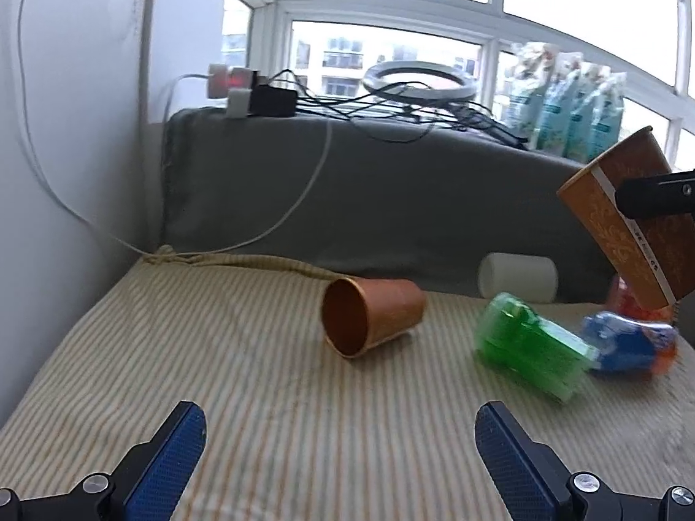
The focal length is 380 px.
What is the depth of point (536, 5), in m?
0.867
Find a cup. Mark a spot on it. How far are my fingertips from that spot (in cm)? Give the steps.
Where the fingertips would meet: pixel (340, 400), depth ≈ 13.1 cm
Cup: pixel (380, 311), depth ≈ 32.2 cm
Forward = object depth − fingertip depth = 32.2 − 13.1 = 19.1 cm
Right of the fingertips ≈ 3.3 cm
Down from the fingertips ≈ -2.7 cm
Straight-line distance = √(forward² + right² + down²) = √(19.1² + 3.3² + (-2.7)²) = 19.6 cm
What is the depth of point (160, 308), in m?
0.379
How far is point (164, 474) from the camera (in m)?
0.081
